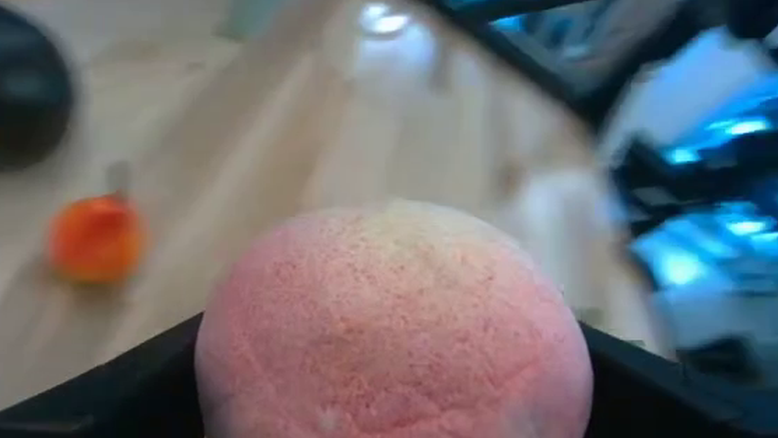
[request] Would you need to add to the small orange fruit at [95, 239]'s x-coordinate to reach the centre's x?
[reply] yes
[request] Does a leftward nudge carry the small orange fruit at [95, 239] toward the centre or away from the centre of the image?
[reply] away from the centre
